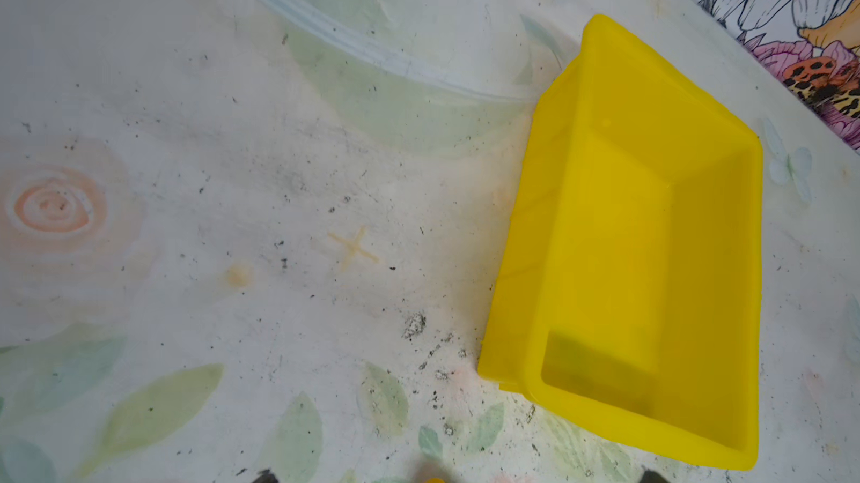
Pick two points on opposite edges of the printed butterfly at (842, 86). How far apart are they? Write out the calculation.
True size ≈ 7.1 cm
Edges: (839, 111), (845, 63)
Apparent size = √((845 - 839)² + (111 - 63)²) = 48 px
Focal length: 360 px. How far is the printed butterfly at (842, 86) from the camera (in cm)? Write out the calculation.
Depth = focal length × true size / apparent size = 360 × 7.1 / 48 = 53.2 cm
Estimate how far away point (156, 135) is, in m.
0.19
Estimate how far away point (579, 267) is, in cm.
28.6
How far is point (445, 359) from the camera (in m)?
0.23
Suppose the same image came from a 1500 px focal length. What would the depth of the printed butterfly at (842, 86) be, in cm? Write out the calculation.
Depth = focal length × true size / apparent size = 1500 × 7.1 / 48 = 221.9 cm
